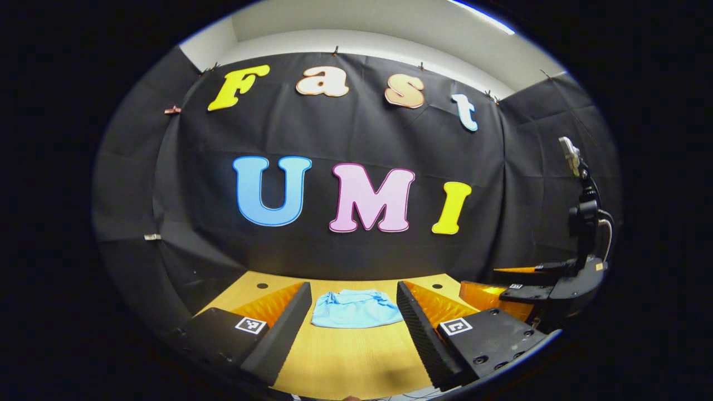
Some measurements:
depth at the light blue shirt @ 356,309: 566 millimeters.
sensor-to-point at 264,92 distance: 592 millimeters.
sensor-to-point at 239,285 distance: 589 millimeters.
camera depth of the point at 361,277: 800 millimeters.
